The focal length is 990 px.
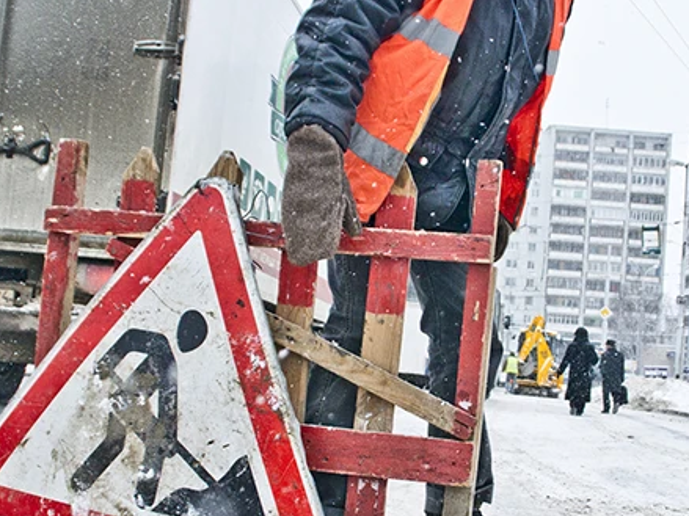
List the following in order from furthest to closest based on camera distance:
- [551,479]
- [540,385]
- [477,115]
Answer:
[540,385] > [551,479] > [477,115]

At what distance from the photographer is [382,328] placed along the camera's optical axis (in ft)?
8.06

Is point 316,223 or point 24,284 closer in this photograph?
point 316,223

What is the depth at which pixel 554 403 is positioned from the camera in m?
23.9

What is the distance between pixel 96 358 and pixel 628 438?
9.07m

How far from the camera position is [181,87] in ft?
20.7

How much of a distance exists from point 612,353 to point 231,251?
18.8m

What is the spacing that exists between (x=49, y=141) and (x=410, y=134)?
4.54 metres

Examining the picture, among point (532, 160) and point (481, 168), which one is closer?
point (481, 168)

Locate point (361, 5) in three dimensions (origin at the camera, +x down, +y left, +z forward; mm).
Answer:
(-604, -43, 2420)

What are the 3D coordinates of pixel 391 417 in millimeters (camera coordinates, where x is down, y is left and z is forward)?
(410, -121, 2518)

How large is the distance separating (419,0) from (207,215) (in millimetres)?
765

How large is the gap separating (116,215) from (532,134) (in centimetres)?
122

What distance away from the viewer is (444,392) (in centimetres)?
271

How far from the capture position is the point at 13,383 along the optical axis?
8337 millimetres

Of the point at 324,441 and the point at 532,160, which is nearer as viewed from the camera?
the point at 324,441

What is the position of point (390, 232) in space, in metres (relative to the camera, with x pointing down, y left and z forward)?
(-0.06, -0.11, 2.46)

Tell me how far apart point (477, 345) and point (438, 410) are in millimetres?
188

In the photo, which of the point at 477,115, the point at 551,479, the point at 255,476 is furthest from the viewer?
the point at 551,479

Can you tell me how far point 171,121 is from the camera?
629 centimetres

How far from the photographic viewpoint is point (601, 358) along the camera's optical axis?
65.2ft

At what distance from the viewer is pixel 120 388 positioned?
2.28m

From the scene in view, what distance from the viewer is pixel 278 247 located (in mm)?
2486
